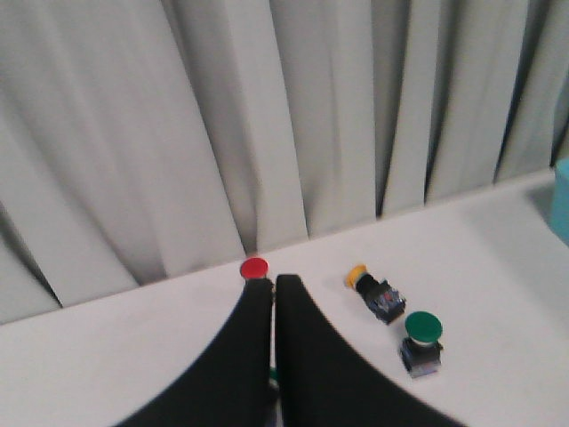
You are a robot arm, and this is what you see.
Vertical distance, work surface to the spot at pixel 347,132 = 18.9 cm
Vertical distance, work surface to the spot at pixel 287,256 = 0.0 cm
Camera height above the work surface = 49.5 cm
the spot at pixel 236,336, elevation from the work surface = 42.3 cm
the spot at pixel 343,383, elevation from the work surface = 42.9 cm
